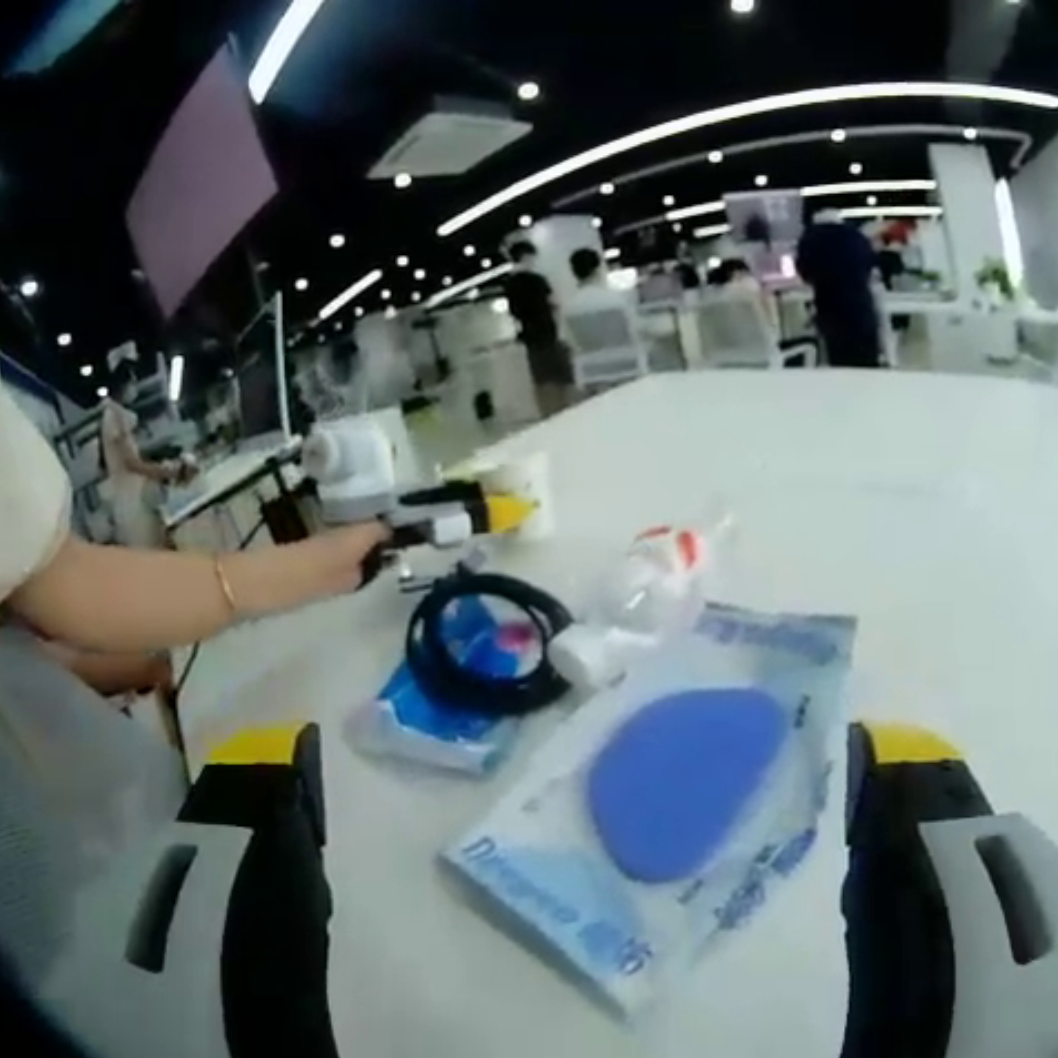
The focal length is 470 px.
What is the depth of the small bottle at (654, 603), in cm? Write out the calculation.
Physical size ≈ 6.0 cm
Endpoints: (611, 565), (685, 630)
Apparent size = √((685 − 611)² + (630 − 565)²) = 98 px
Depth = focal length × physical size / apparent size = 470 × 6.0 / 98 = 28.8 cm
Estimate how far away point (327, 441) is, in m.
0.31
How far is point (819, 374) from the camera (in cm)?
86.1
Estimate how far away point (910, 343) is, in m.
2.33
